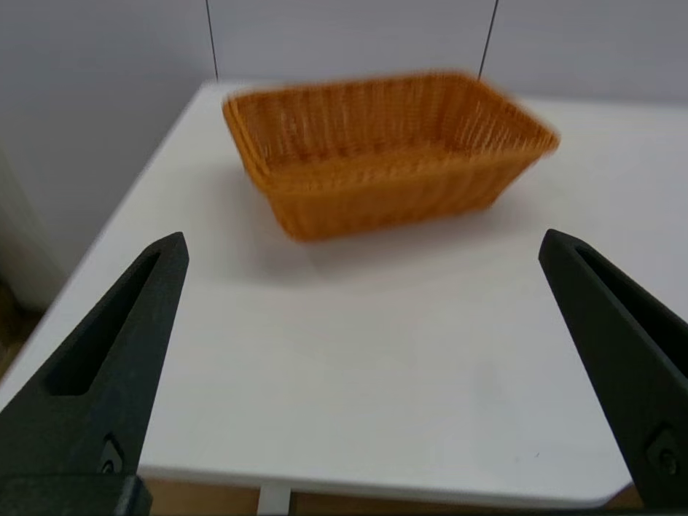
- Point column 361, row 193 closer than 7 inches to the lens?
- No
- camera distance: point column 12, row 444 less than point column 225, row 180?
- Yes
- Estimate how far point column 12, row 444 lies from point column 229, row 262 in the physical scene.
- 14.4 inches
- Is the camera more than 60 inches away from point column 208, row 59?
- No
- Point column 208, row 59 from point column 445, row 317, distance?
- 20.4 inches
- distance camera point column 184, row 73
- 27.0 inches
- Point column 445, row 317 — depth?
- 15.4 inches
